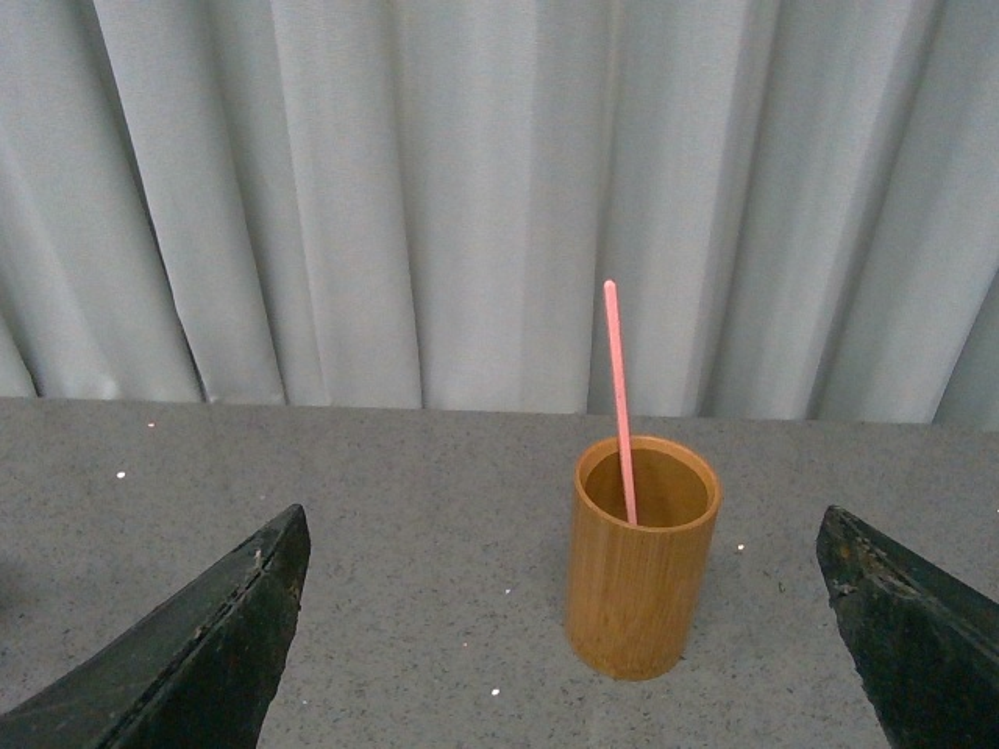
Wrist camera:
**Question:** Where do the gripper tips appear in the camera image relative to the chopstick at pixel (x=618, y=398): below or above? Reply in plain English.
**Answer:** In the camera image, the gripper tips are below the chopstick at pixel (x=618, y=398).

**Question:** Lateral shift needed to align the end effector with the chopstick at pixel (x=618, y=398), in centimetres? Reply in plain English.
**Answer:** The lateral move that lines the hand up with the chopstick at pixel (x=618, y=398) is 6.2 centimetres right.

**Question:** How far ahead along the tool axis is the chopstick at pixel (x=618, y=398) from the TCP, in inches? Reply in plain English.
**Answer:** The chopstick at pixel (x=618, y=398) lies ahead of the gripper tips, along the gripper axis, by 9.5 inches.

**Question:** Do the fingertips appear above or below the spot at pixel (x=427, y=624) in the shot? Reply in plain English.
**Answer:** The fingertips appear above the spot at pixel (x=427, y=624) in the shot.

